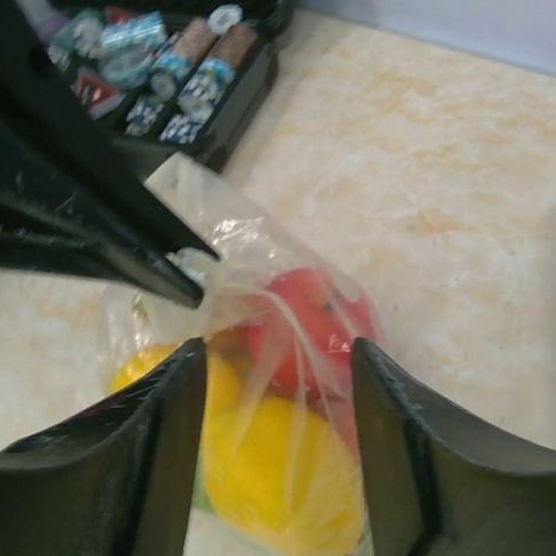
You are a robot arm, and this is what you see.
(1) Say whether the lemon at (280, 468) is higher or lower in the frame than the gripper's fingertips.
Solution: lower
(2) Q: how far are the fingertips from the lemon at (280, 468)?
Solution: around 9.7 centimetres
